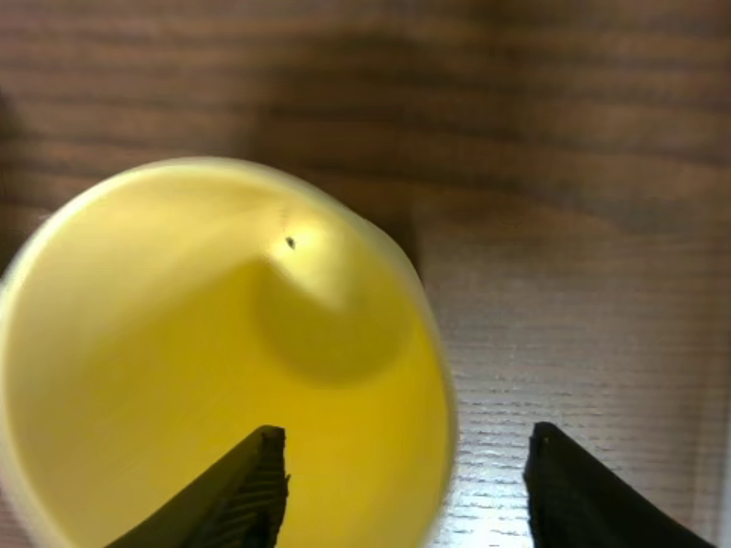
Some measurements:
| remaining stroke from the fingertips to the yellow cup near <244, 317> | 2.2 in |
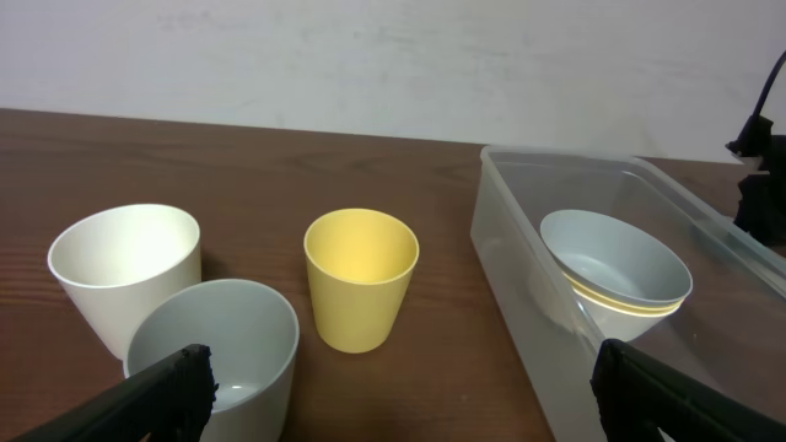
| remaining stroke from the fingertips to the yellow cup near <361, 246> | 7.6 in |
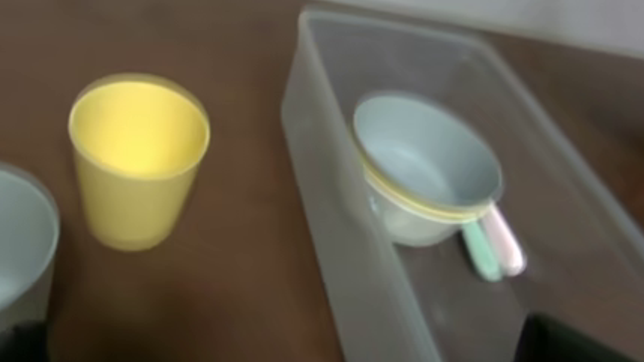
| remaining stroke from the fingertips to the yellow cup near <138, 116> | 8.8 in |
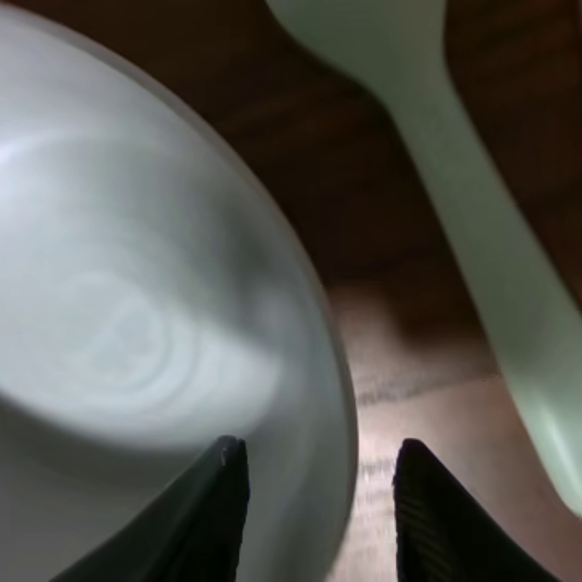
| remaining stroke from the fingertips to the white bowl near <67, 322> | 1.2 in |
